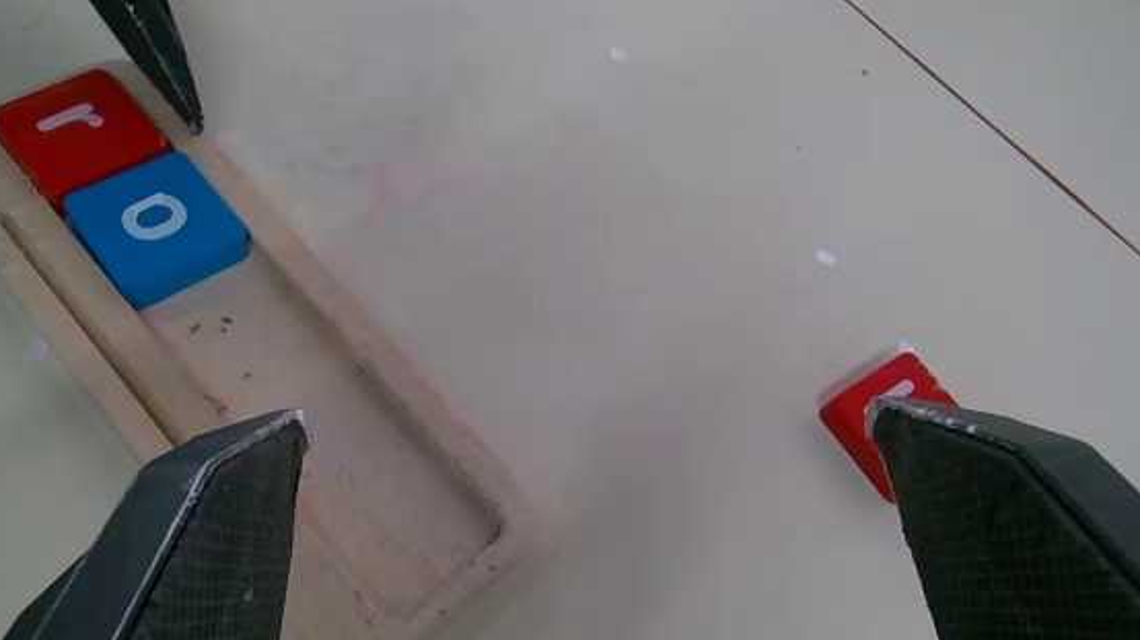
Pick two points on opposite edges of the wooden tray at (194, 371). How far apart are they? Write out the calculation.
True size ≈ 5.8 cm
Opposite edges: (121, 429), (326, 270)
Size in the image = √((326 − 121)² + (429 − 270)²) = 259 px
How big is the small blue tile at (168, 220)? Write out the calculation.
True size ≈ 3.2 cm
Opposite edges: (96, 257), (219, 195)
Size in the image = √((219 − 96)² + (257 − 195)²) = 138 px
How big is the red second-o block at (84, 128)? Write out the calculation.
True size ≈ 3.2 cm
Opposite edges: (19, 163), (135, 101)
Size in the image = √((135 − 19)² + (163 − 101)²) = 132 px
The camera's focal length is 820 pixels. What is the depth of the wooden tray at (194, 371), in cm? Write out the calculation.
Depth = focal length × true size ÷ size in the image = 820 × 5.8 ÷ 259 = 18.4 cm
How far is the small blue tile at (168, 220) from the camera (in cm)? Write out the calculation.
Depth = focal length × true size ÷ size in the image = 820 × 3.2 ÷ 138 = 19.0 cm
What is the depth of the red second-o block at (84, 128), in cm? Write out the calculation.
Depth = focal length × true size ÷ size in the image = 820 × 3.2 ÷ 132 = 19.9 cm
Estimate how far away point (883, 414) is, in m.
0.100
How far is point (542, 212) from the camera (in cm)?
21.5
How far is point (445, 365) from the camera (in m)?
0.190
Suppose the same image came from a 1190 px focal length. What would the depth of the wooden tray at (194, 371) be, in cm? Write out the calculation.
Depth = focal length × true size ÷ size in the image = 1190 × 5.8 ÷ 259 = 26.6 cm
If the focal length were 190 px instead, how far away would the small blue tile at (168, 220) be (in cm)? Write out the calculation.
Depth = focal length × true size ÷ size in the image = 190 × 3.2 ÷ 138 = 4.4 cm
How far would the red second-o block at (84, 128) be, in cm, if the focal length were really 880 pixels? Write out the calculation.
Depth = focal length × true size ÷ size in the image = 880 × 3.2 ÷ 132 = 21.3 cm
